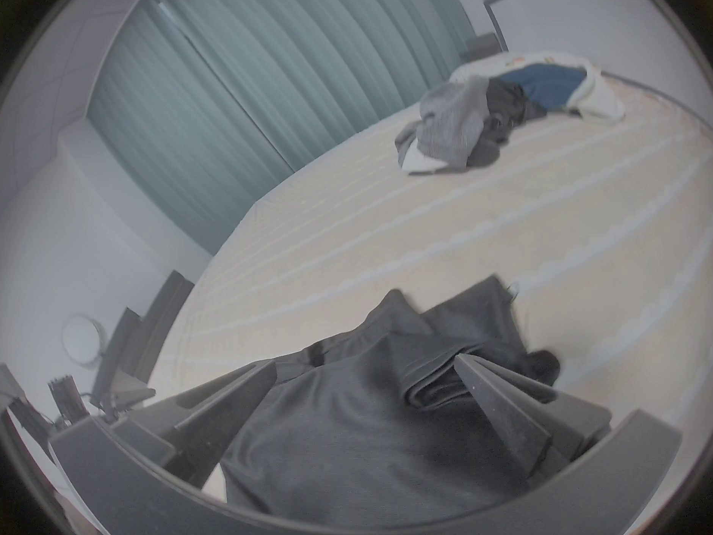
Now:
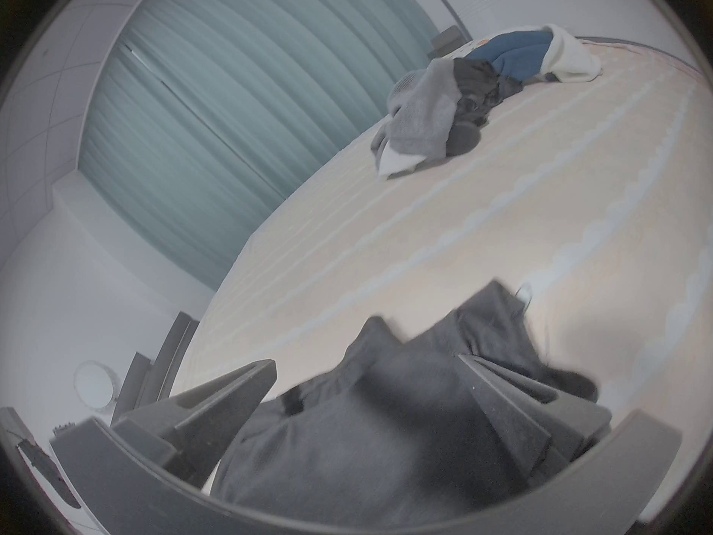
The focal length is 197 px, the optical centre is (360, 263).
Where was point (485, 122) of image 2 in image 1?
[505, 141]
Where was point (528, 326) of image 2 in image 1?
[513, 312]
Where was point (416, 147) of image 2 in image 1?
[441, 154]
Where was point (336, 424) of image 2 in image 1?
[360, 372]
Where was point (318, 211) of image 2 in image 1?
[334, 191]
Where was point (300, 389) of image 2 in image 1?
[322, 345]
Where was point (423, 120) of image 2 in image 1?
[454, 132]
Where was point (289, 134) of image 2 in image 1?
[308, 107]
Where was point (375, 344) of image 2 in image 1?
[395, 311]
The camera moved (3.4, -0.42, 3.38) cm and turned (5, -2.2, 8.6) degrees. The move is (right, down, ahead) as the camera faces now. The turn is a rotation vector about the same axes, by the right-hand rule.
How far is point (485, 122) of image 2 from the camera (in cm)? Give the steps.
Same point in image 1: (505, 141)
Lens distortion: too large to triangulate
Depth by eye ≈ 23.0 cm
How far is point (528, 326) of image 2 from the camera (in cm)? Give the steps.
Same point in image 1: (513, 312)
Lens distortion: too large to triangulate
Depth by eye ≈ 8.5 cm
